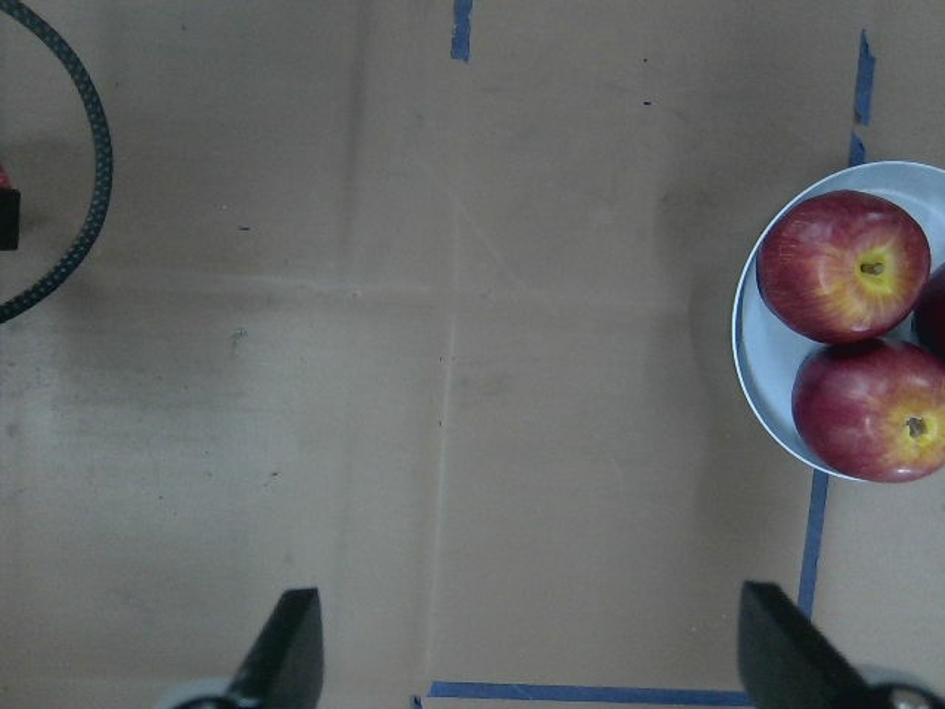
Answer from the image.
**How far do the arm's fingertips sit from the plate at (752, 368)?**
Around 29.1 cm.

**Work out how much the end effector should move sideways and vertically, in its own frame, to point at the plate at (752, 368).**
14.9 cm to the right, 2.5 cm up.

